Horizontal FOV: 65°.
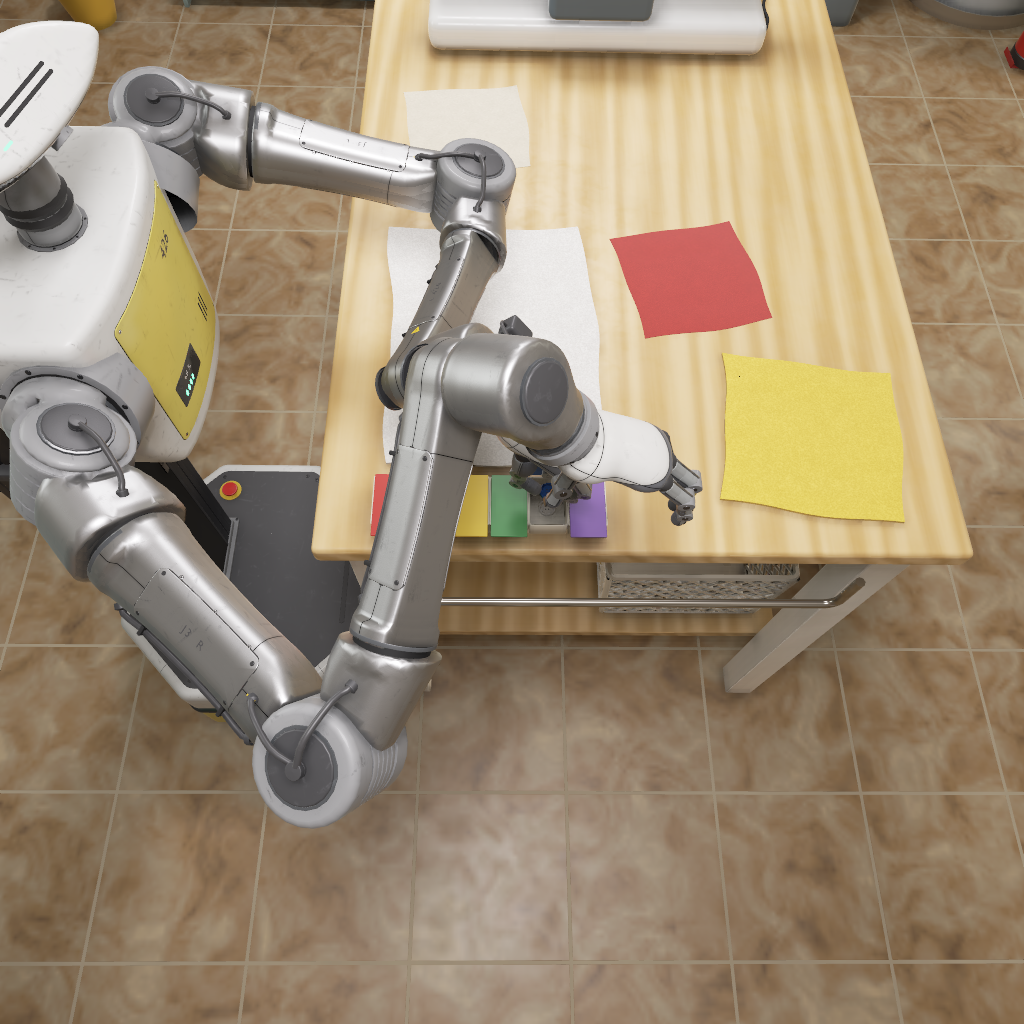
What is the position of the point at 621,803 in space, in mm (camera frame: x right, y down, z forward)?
(239, 635, 1752)

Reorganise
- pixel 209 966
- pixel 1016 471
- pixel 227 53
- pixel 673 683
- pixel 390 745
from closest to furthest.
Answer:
pixel 390 745
pixel 209 966
pixel 673 683
pixel 1016 471
pixel 227 53

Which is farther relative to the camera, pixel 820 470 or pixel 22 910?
pixel 22 910

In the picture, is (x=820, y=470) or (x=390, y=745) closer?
(x=390, y=745)

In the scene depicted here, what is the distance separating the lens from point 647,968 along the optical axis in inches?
63.67

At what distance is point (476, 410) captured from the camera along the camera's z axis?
0.588 metres

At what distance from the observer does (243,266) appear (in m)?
2.383

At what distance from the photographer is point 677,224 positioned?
127.9cm

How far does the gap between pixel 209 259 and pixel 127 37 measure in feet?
3.620

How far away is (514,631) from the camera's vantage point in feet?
5.362

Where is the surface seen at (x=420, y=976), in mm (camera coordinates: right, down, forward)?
(-182, 926, 1603)

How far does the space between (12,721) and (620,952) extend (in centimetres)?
141.5

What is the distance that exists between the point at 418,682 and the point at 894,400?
0.846 metres

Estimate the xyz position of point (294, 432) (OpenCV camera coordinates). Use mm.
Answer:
(-579, -212, 2140)

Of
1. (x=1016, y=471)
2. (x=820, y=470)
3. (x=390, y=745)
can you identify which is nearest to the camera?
(x=390, y=745)

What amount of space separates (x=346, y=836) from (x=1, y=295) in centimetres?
130.6

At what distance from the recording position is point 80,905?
164.6 cm

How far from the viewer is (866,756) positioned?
5.925 feet

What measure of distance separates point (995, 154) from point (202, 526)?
273.5cm

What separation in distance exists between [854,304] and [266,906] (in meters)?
1.581

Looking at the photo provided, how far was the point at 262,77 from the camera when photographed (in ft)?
9.001

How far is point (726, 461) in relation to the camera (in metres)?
1.087

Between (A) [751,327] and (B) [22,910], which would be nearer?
(A) [751,327]
